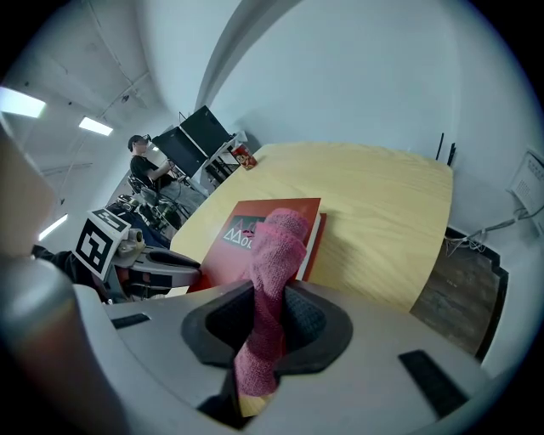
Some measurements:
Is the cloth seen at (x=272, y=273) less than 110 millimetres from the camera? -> yes
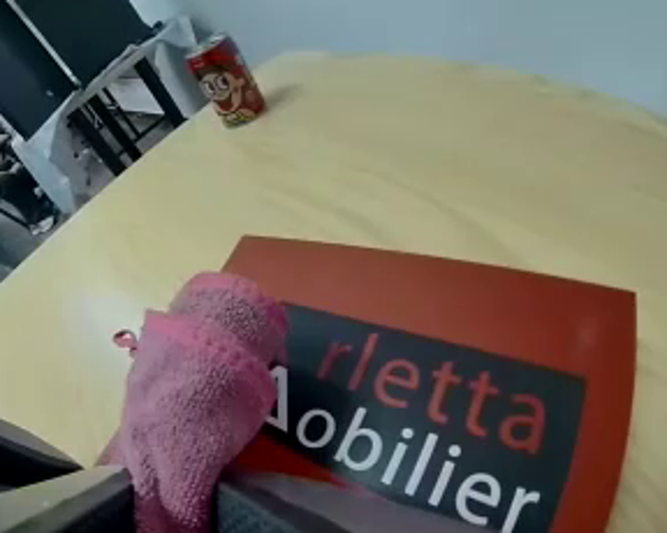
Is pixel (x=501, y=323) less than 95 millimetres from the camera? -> no
